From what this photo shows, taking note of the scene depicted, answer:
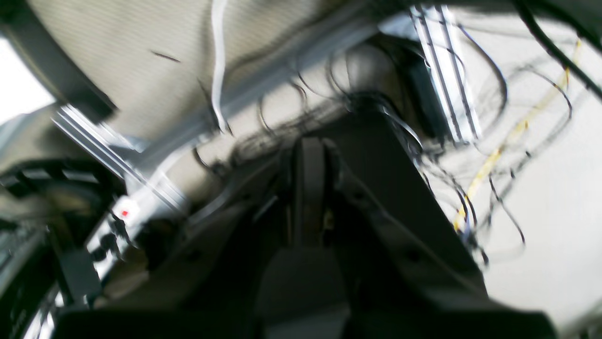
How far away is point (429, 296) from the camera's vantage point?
5.2cm

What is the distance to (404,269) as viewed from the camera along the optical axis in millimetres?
59

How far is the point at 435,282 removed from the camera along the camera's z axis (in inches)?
2.19

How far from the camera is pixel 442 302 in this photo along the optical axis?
0.051 metres
